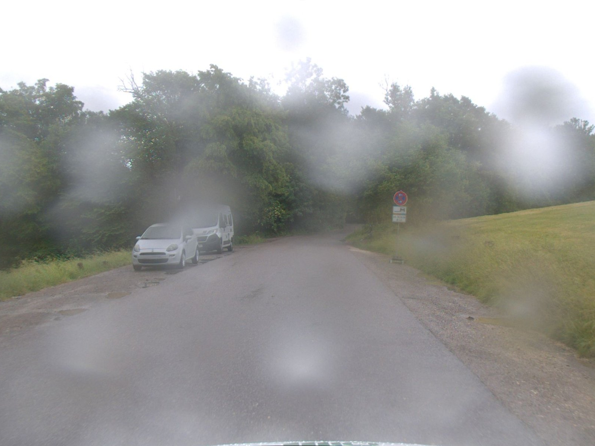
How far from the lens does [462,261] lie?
17.3 m

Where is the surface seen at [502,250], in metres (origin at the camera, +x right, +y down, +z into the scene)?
(5.46, 0.70, 15.99)

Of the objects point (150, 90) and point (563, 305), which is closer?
point (563, 305)

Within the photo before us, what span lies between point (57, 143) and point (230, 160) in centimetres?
1537

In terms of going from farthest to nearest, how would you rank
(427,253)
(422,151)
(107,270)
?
(422,151) → (427,253) → (107,270)

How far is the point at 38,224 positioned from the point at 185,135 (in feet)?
46.7

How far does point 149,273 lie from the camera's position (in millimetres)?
19326

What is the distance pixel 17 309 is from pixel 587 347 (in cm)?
926

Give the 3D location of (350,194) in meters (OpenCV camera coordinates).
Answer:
(3.55, -1.83, 39.86)

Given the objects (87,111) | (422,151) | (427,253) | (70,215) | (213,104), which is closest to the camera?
(427,253)

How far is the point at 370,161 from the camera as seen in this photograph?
124 ft

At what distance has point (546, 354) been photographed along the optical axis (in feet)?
25.4

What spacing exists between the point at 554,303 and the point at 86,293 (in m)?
9.19

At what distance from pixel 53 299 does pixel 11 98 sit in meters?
45.0

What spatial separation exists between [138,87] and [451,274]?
124ft

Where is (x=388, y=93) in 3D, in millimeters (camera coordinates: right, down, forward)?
(10185, -13838, 67144)

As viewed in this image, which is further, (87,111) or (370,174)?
(87,111)

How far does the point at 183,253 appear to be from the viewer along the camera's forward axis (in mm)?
19942

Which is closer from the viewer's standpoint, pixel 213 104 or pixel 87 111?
pixel 213 104

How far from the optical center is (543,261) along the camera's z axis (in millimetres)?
11226

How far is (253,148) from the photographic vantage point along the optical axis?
46133 mm

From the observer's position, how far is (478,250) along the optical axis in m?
15.1

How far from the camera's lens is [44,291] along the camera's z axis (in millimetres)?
14030
